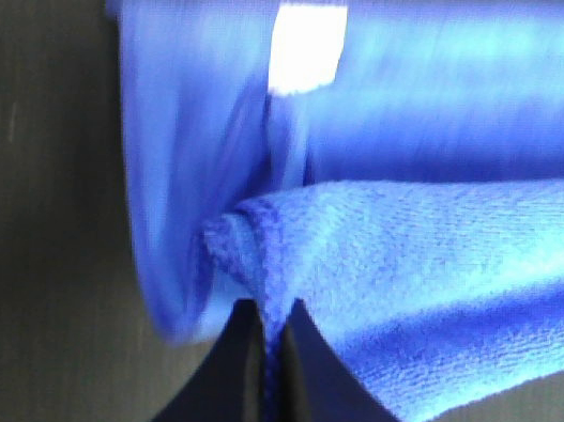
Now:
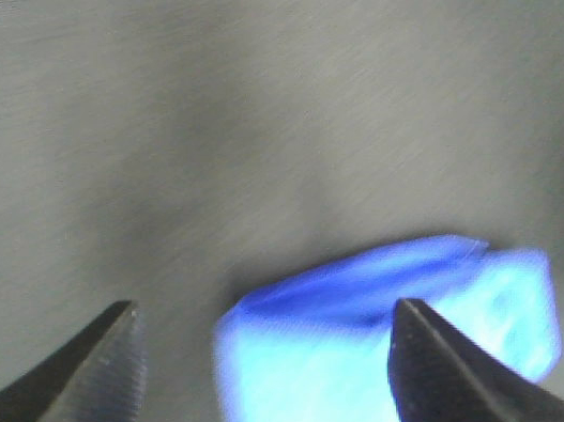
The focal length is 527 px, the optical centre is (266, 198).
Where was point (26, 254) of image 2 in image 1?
out of view
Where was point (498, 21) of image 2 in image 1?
out of view
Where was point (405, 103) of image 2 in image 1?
out of view
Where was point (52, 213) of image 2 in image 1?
out of view
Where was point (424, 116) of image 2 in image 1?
out of view
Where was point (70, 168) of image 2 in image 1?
out of view
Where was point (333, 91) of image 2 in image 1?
out of view
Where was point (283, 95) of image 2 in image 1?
out of view
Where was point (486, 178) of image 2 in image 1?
out of view
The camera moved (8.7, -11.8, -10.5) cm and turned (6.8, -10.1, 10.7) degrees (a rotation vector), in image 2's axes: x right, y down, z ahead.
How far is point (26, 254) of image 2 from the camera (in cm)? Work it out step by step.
In image 1: out of view, so can't triangulate
Depth by eye ≈ 28.6 cm
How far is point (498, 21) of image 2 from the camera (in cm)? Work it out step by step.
In image 1: out of view, so can't triangulate
Depth by eye ≈ 34.3 cm
